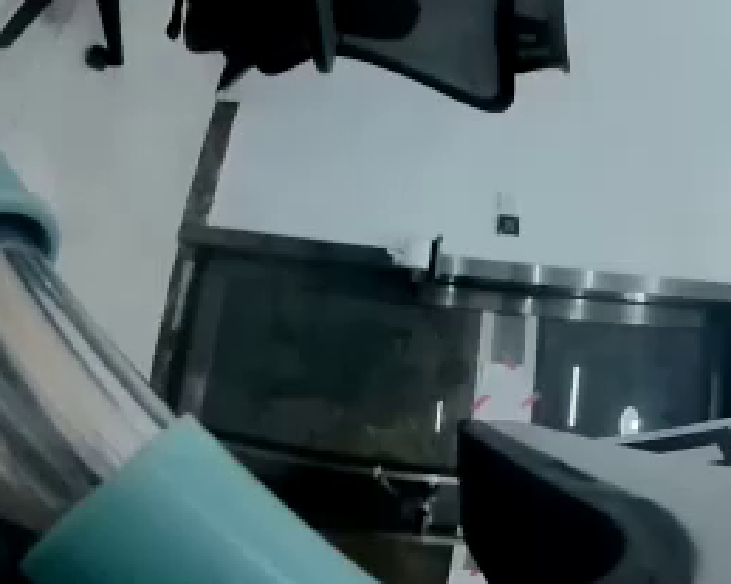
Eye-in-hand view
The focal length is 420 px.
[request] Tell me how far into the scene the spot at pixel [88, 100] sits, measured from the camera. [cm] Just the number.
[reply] 90.2
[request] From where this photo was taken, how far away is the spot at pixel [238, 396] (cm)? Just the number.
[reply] 173.9
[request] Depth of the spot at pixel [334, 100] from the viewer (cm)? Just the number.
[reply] 165.4
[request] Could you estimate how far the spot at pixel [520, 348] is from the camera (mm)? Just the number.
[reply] 1774
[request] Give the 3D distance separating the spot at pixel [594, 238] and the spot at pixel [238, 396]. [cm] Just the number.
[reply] 159.4
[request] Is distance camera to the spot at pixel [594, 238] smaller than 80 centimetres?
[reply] nope
